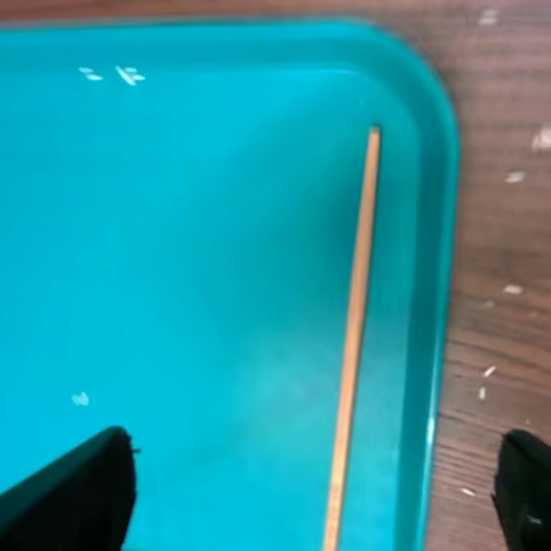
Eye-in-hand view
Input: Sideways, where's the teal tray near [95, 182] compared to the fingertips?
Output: 10.0 centimeters left
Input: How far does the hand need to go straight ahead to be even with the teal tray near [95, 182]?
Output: roughly 15.0 centimeters
